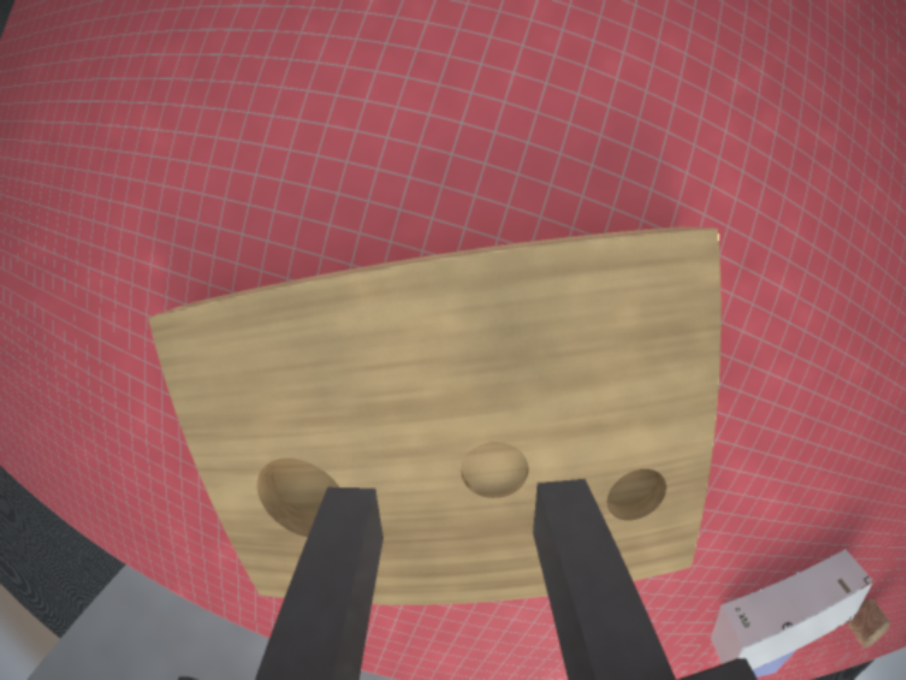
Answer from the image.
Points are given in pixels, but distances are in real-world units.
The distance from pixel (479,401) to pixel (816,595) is 24.7 cm.
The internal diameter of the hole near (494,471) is 2.2 cm.
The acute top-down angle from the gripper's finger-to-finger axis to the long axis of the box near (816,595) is 10°.
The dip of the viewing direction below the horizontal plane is 74°.
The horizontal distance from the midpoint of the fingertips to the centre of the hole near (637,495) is 6.4 cm.
